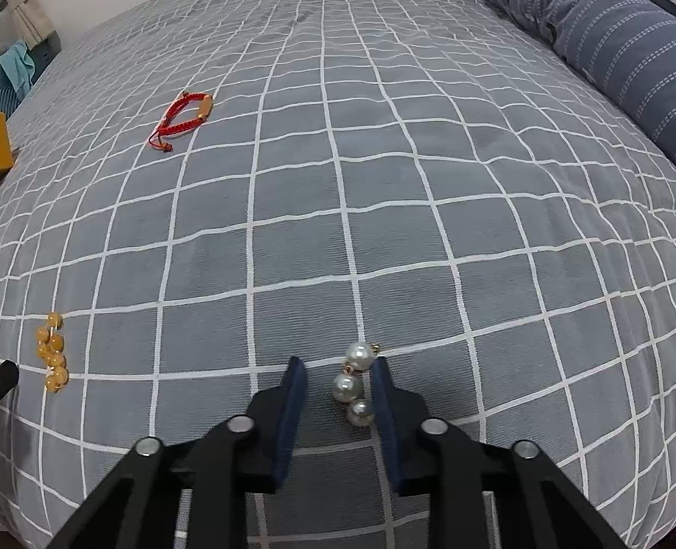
distance from camera to the spot at pixel (207, 119) ... 0.211 meters
estimated depth of the spot at pixel (425, 245) ... 0.149 meters
3D dist the spot at pixel (512, 86) to the spot at pixel (207, 119) ... 0.295 meters
the spot at pixel (402, 284) camera distance ... 0.141 meters
distance from camera to the spot at pixel (313, 395) ... 0.118 meters
the spot at pixel (291, 293) z distance from camera ... 0.139 meters
point-to-point distance the spot at pixel (279, 370)–the spot at pixel (425, 245) ... 0.091 meters
measured depth of the spot at pixel (512, 86) ... 0.239 meters
